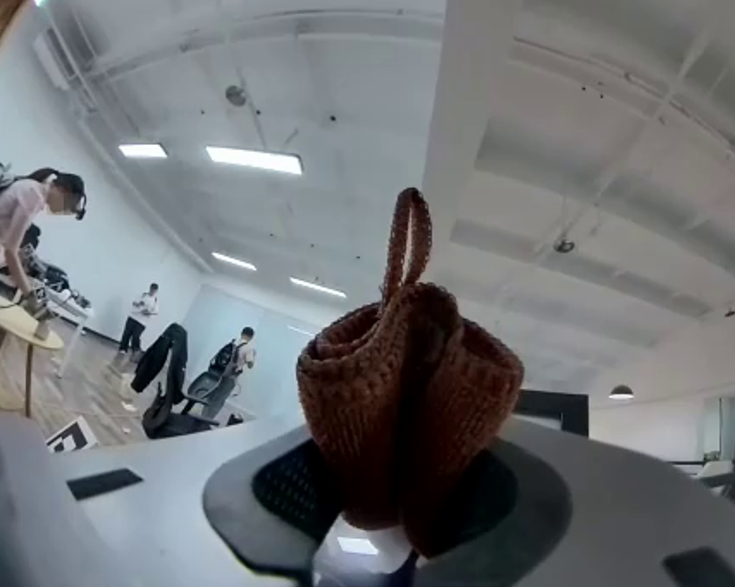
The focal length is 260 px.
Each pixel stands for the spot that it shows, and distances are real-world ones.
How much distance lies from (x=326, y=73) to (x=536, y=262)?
3753 mm

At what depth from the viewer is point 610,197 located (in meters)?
2.05

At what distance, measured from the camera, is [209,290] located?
23.657ft

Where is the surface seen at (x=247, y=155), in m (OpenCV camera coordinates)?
(-1.307, -1.441, 2.456)

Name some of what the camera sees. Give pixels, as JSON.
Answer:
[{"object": "cloth", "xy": [407, 389]}, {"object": "distance", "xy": [4, 262]}]

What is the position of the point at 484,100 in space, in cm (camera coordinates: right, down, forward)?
(41.0, -68.7, 73.6)

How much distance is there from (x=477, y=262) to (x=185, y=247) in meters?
7.03

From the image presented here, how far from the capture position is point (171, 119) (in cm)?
327.1

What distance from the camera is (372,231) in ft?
14.49

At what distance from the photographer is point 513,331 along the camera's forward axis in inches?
216.08

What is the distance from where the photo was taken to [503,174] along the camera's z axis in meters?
2.33

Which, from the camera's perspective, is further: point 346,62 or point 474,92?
point 346,62

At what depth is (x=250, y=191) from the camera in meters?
4.48

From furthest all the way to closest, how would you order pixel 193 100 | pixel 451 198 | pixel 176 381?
pixel 193 100, pixel 176 381, pixel 451 198

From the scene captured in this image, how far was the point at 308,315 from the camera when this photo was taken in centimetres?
676.3

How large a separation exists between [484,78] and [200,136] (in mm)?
4602

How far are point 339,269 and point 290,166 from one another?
146.81 inches

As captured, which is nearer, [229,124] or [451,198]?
[451,198]
